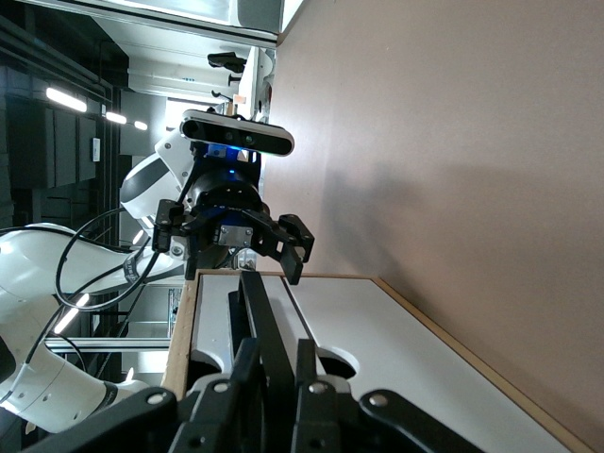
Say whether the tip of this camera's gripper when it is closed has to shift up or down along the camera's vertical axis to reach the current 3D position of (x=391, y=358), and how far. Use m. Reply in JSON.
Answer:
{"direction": "down", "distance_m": 0.023}

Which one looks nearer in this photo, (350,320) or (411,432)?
(411,432)

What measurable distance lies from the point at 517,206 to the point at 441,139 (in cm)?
10.3

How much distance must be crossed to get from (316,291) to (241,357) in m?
0.192

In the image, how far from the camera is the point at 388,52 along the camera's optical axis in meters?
0.418

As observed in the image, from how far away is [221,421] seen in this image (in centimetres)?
9.8

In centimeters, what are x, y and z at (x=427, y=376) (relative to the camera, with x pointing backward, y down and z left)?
(-21.6, 8.8, -7.3)

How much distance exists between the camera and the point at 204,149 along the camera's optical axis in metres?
0.354

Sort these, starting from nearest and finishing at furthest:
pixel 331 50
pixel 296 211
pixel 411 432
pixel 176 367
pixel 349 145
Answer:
1. pixel 411 432
2. pixel 176 367
3. pixel 349 145
4. pixel 331 50
5. pixel 296 211

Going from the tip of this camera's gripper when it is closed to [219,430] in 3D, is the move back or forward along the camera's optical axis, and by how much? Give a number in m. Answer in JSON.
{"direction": "back", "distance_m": 0.073}

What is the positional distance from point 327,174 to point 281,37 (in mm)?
725

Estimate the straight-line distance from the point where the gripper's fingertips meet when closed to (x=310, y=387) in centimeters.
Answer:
4.8

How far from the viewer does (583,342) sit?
0.182m

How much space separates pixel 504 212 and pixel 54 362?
0.717 m

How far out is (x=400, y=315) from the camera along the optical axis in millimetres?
299

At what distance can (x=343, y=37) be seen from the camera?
0.569m

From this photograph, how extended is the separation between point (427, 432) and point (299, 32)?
963mm

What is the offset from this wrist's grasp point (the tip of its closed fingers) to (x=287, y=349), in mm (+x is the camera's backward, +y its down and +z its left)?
(-55, 13, -1)

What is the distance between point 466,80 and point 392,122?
0.119m

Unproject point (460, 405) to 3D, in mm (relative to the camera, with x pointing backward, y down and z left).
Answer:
(-192, 94, -82)

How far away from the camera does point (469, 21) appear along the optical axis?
0.926ft

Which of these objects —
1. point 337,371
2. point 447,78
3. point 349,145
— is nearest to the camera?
point 337,371

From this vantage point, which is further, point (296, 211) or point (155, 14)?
point (155, 14)

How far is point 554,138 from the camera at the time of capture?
205mm

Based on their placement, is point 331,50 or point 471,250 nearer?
point 471,250

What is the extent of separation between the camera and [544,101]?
0.214m

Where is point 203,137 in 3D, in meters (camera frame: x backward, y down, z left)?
(-0.318, -0.079, 0.088)
